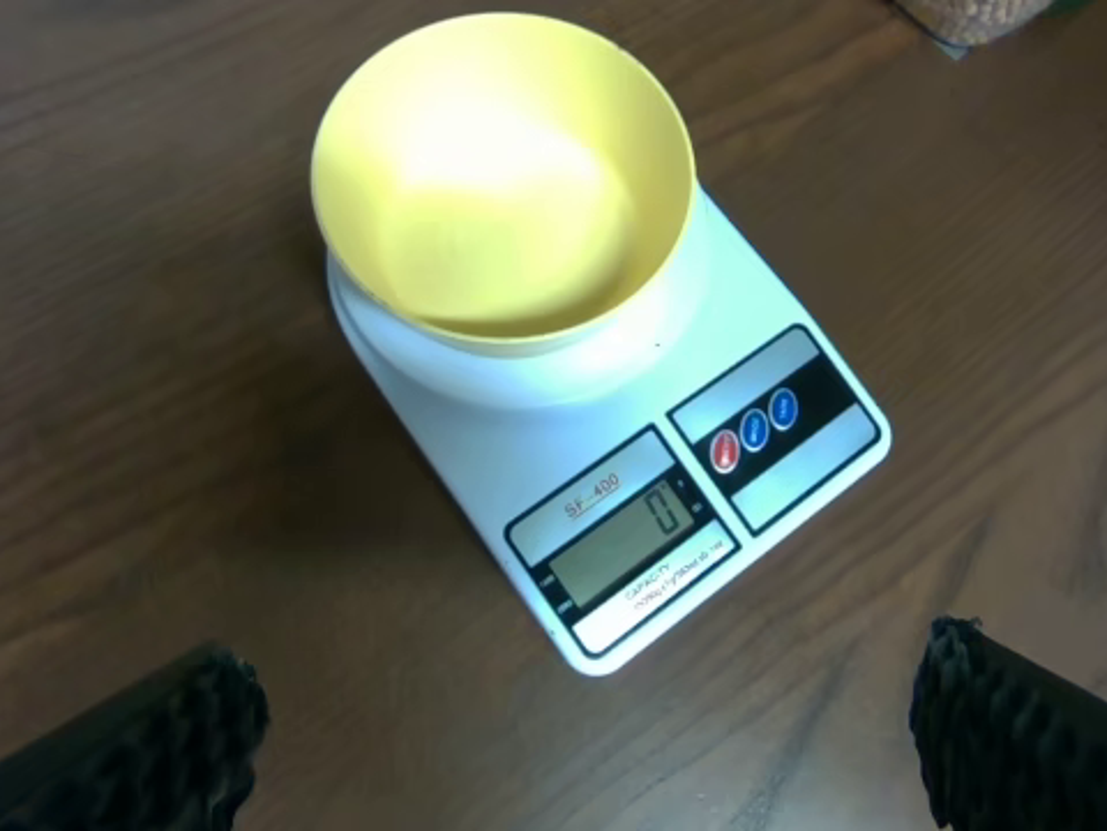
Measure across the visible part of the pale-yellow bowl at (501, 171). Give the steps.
True size ≈ 11.7 cm
Edges: (379, 300), (625, 53)
Size in pixels = sqrt((625 - 379)^2 + (300 - 53)^2) = 349 px
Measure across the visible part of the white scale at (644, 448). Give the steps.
True size ≈ 15.2 cm
Edges: (446, 484), (758, 254)
Size in pixels = sqrt((758 - 446)^2 + (484 - 254)^2) = 388 px
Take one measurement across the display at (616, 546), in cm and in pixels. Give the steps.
True size ≈ 5.1 cm
Edges: (564, 585), (679, 500)
Size in pixels = sqrt((679 - 564)^2 + (585 - 500)^2) = 143 px
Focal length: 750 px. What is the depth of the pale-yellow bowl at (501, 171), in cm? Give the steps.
Distance = focal length * true size / size in pixels = 750 * 11.7 / 349 = 25.1 cm
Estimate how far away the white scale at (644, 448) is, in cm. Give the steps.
Distance = focal length * true size / size in pixels = 750 * 15.2 / 388 = 29.4 cm
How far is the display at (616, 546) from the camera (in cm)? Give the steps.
Distance = focal length * true size / size in pixels = 750 * 5.1 / 143 = 26.7 cm
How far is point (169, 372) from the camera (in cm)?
29.0
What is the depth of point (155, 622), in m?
0.261
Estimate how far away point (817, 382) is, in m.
0.290
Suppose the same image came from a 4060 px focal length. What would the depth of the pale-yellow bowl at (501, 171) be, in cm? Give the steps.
Distance = focal length * true size / size in pixels = 4060 * 11.7 / 349 = 136.1 cm
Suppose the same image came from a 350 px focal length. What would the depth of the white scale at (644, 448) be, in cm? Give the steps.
Distance = focal length * true size / size in pixels = 350 * 15.2 / 388 = 13.7 cm
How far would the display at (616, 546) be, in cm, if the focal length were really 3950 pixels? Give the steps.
Distance = focal length * true size / size in pixels = 3950 * 5.1 / 143 = 140.9 cm
